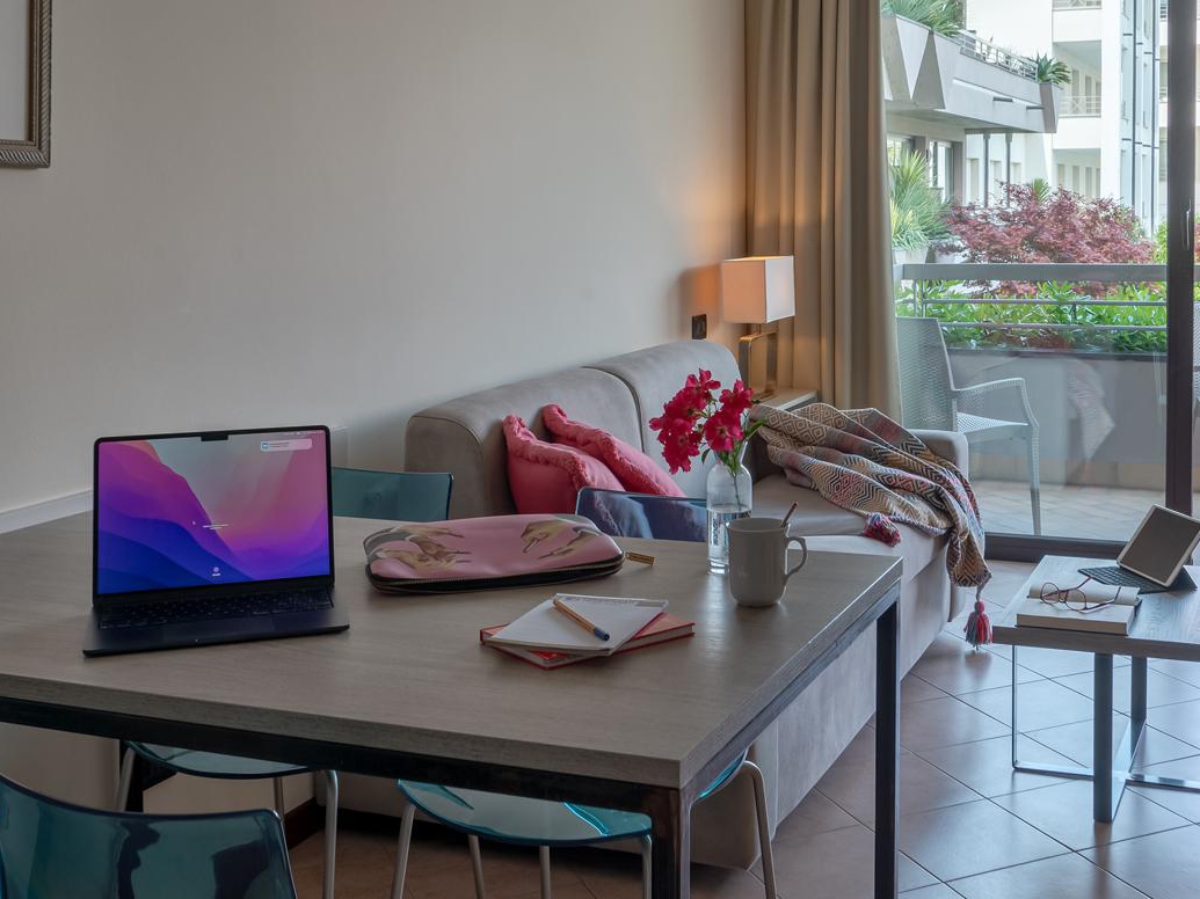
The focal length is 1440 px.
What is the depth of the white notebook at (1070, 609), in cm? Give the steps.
Opposite edges: (1023, 600), (1136, 611)
Real span ≈ 23.6 cm
Span in the image = √((1136 - 1023)² + (611 - 600)²) = 114 px
Distance from the camera = focal length · real span / span in the image = 1440 · 23.6 / 114 = 298.1 cm
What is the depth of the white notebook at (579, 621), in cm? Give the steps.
Opposite edges: (494, 637), (664, 603)
Real span ≈ 20.5 cm
Span in the image = √((664 - 494)² + (637 - 603)²) = 173 px
Distance from the camera = focal length · real span / span in the image = 1440 · 20.5 / 173 = 170.6 cm
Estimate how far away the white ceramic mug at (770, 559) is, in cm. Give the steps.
Opposite edges: (765, 517), (765, 608)
Real span ≈ 11.6 cm
Span in the image = 608 - 517 = 91 px
Distance from the camera = focal length · real span / span in the image = 1440 · 11.6 / 91 = 183.6 cm
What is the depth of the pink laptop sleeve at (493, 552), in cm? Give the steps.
Opposite edges: (366, 562), (617, 542)
Real span ≈ 35.4 cm
Span in the image = √((617 - 366)² + (562 - 542)²) = 252 px
Distance from the camera = focal length · real span / span in the image = 1440 · 35.4 / 252 = 202.3 cm
